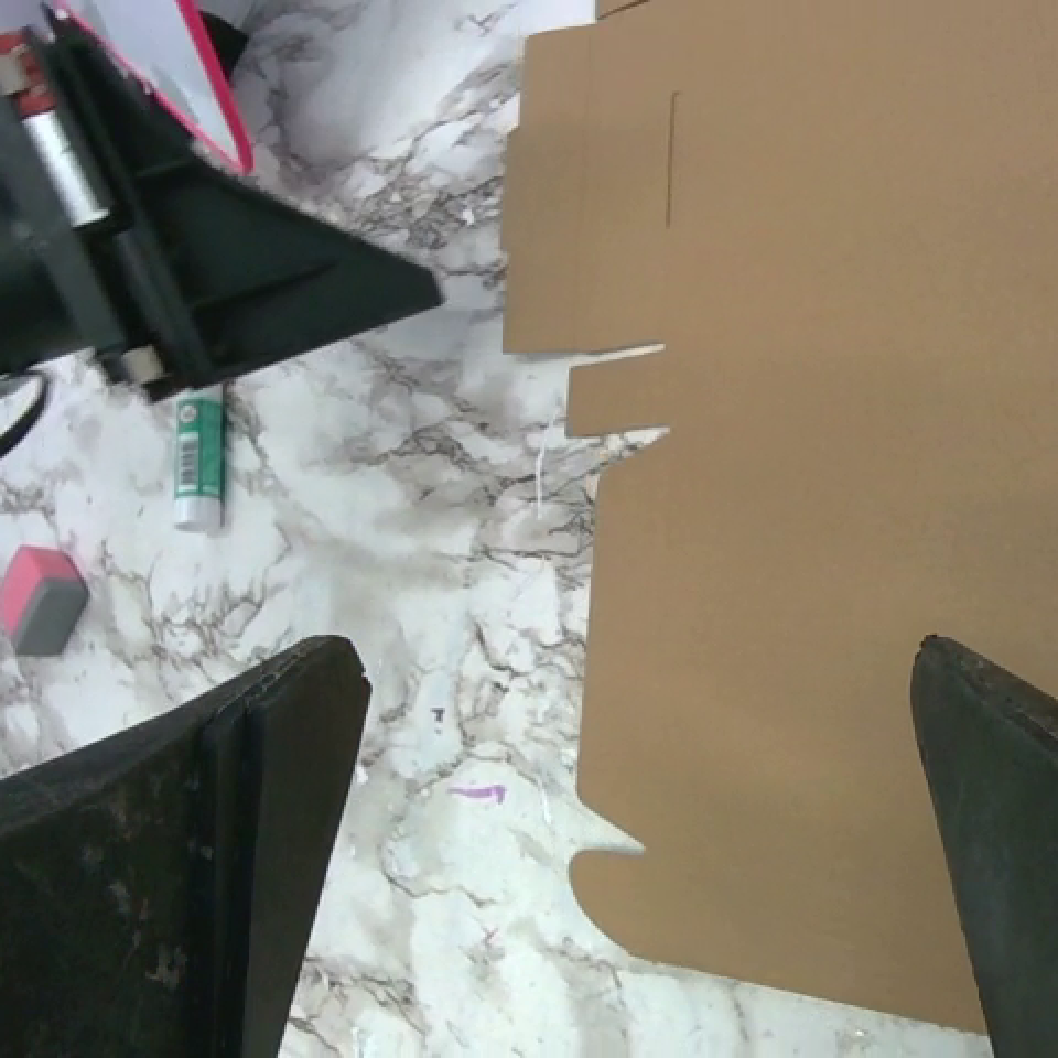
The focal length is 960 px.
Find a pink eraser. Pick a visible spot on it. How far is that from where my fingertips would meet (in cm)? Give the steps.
Where the fingertips would meet: at (633, 657), depth ≈ 14.9 cm
Pink eraser: at (40, 589), depth ≈ 48.6 cm
Forward = object depth - fingertip depth = 48.6 - 14.9 = 33.7 cm
Right of the fingertips ≈ -31.6 cm
Down from the fingertips ≈ 0.9 cm
Total distance = √(forward² + right² + down²) = √(33.7² + (-31.6)² + 0.9²) = 46.2 cm
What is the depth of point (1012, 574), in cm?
24.4
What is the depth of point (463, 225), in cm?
38.1
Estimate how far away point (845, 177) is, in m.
0.29
